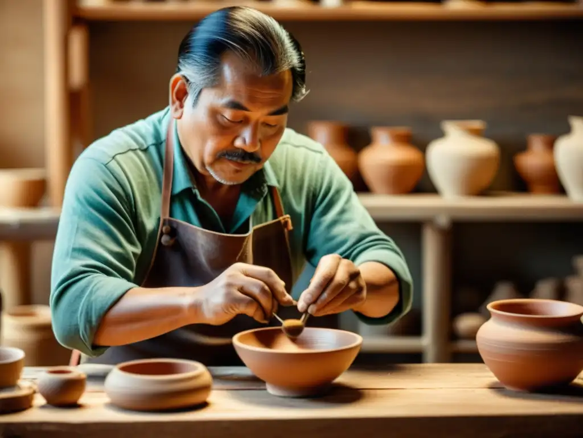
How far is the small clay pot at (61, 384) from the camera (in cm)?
172.6
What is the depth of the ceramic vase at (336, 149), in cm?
430.1
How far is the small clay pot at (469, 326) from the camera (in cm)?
418.0
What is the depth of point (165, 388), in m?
1.688
